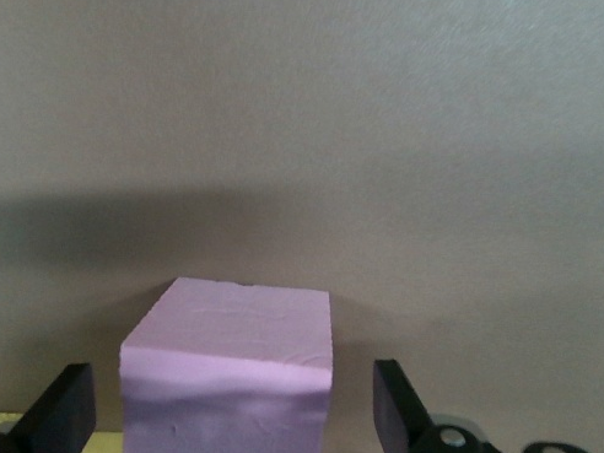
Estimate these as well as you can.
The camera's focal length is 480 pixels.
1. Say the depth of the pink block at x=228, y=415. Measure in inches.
about 5.4 inches
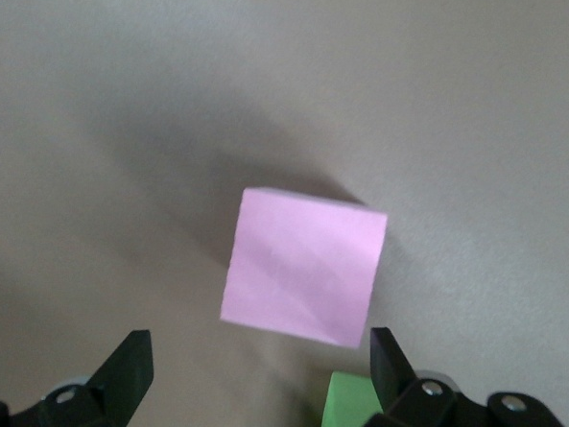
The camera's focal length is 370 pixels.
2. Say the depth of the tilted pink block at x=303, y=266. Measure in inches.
about 6.2 inches
